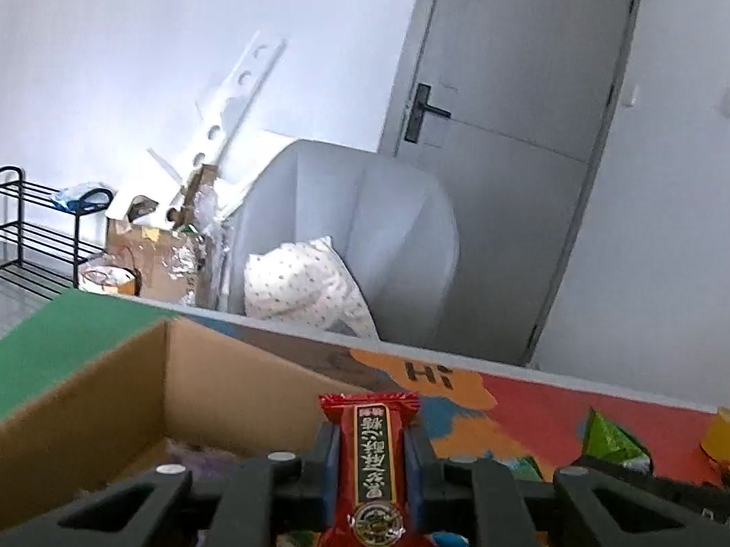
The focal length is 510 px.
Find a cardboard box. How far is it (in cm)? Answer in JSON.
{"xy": [179, 380], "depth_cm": 32.8}
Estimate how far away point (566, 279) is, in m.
2.030
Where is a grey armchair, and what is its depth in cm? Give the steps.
Position in the image: (387, 217)
Opposite edges: (237, 220), (457, 260)
Size in pixels = sqrt((457 - 237)**2 + (260 - 220)**2) = 224 px
True size ~ 46.6 cm
Depth = focal length * true size / size in pixels = 510 * 46.6 / 224 = 106.1 cm
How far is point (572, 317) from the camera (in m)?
1.915
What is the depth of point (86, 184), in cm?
177.6
